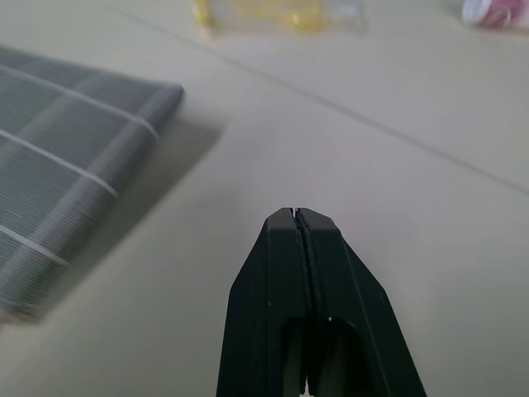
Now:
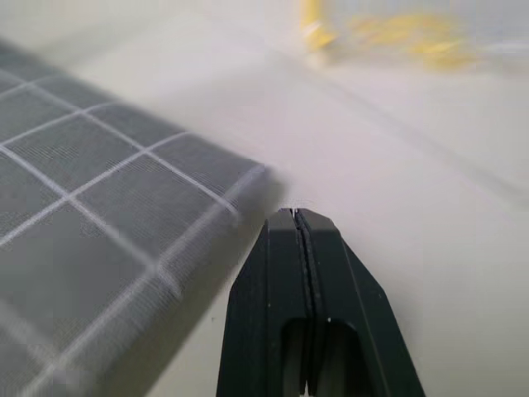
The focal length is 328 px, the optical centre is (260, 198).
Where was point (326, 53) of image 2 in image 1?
[211, 27]
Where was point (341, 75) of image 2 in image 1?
[224, 44]
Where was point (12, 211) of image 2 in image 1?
out of view
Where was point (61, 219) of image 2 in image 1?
out of view
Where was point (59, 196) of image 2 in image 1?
out of view
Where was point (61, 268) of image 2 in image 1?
out of view
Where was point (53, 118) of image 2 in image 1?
out of view
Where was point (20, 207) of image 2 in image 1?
out of view
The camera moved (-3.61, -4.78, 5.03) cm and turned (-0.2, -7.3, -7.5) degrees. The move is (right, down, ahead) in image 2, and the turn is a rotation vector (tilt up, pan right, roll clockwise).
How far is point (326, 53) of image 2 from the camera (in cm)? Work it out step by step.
Same point in image 1: (211, 27)
Lens distortion: small
Corrected for the turn = (211, 27) rotated by (0.2, 7.3, 7.5) degrees = (276, 24)
Disparity in x = 276 - 326 = -50 px
Pixels from centre = 276 - 260 = 16 px
Depth = (focal length * move right - pixels from centre * move ahead) / disparity = (328 * (-3.61) - 16 * 5.03) / (-50) = (-1184.08 - 80.48) / (-50) = -1264.56 / (-50) = 25.3 cm
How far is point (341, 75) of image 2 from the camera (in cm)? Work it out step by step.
Same point in image 1: (224, 44)
Lens distortion: small
Corrected for the turn = (224, 44) rotated by (0.2, 7.3, 7.5) degrees = (286, 42)
Disparity in x = 286 - 341 = -55 px
Pixels from centre = 286 - 260 = 26 px
Depth = (focal length * move right - pixels from centre * move ahead) / disparity = (328 * (-3.61) - 26 * 5.03) / (-55) = (-1184.08 - 130.78) / (-55) = -1314.86 / (-55) = 23.9 cm
